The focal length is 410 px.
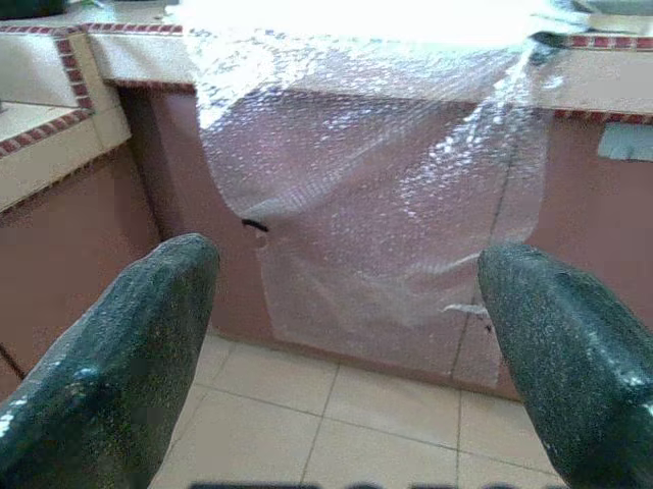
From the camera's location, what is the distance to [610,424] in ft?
0.194

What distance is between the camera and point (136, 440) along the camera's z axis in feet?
0.207

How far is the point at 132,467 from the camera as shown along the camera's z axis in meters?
0.063

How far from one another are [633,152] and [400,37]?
0.328 m

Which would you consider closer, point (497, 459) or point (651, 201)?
point (651, 201)

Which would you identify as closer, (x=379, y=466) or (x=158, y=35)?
(x=158, y=35)

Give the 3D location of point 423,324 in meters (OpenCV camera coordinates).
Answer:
(0.184, 0.164, 0.782)

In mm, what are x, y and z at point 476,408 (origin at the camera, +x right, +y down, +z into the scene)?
(326, 370, 892)

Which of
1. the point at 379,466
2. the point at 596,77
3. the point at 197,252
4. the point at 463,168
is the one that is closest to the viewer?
the point at 197,252

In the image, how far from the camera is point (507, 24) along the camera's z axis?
0.433 m

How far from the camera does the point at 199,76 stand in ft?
1.856

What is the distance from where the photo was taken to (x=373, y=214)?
2.058ft

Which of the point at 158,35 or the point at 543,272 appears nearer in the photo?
the point at 543,272

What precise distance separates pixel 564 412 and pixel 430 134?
0.481m

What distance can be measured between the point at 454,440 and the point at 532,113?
0.678 m

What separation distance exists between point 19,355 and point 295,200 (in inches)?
19.52

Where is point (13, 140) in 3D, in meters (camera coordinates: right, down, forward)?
(-0.410, -0.128, 0.537)

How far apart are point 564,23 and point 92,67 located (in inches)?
25.00

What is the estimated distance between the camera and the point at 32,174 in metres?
0.558

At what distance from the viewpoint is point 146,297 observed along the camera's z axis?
0.069 metres

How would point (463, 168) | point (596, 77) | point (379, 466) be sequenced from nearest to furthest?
point (596, 77) → point (463, 168) → point (379, 466)

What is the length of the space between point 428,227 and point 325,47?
0.920 feet

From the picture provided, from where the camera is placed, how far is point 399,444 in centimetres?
84.5
